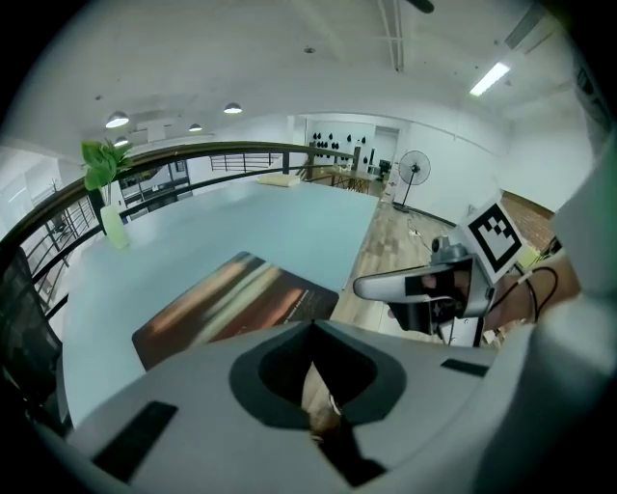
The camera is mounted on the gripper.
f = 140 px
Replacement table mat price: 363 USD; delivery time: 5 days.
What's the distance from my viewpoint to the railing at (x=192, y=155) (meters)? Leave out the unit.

0.57

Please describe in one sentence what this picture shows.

A fisheye view from a gripper shows a pale blue table with a dark, streaked brown mat and a green plant in a vase, beside a railing in a bright white interior, with a standing fan in the background and another device bearing a black-and-white marker on the right.

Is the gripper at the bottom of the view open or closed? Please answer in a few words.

It is difficult to tell.

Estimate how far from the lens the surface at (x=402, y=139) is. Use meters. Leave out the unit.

3.40

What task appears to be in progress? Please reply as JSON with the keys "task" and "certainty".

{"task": "unclear; gripper devices are positioned at a table with a mat on it", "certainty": "low"}

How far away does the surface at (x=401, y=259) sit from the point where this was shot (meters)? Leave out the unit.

1.60

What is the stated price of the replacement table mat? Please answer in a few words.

363 USD

